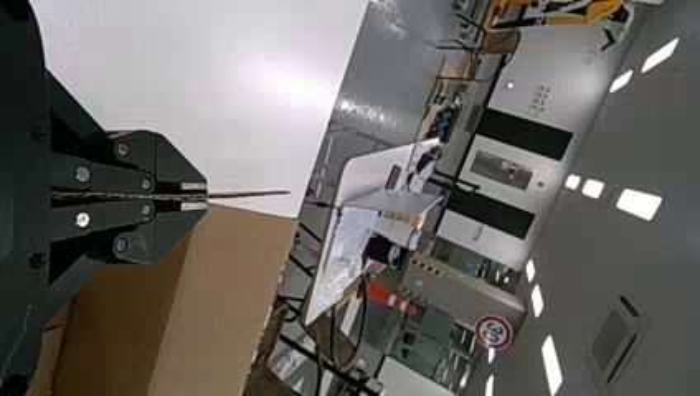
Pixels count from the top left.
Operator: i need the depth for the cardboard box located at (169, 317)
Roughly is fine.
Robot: 9 inches
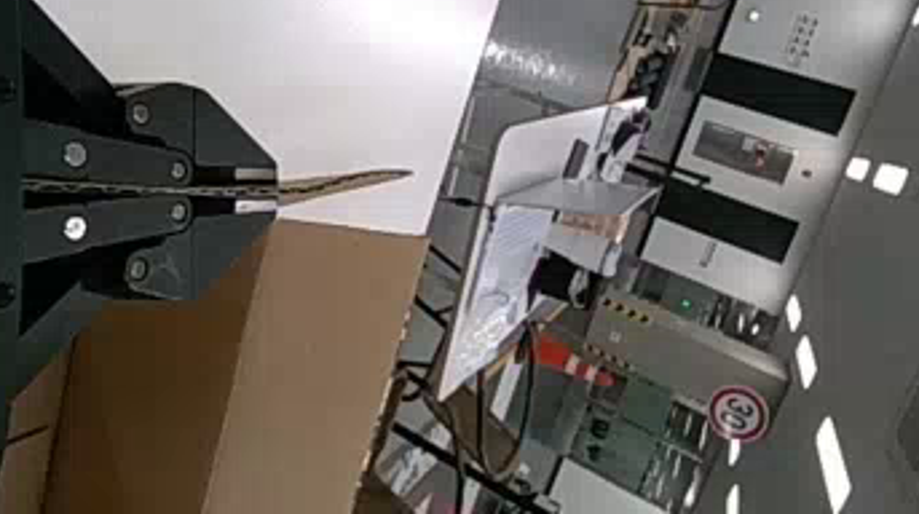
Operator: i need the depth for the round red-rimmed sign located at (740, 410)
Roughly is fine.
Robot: 176 inches
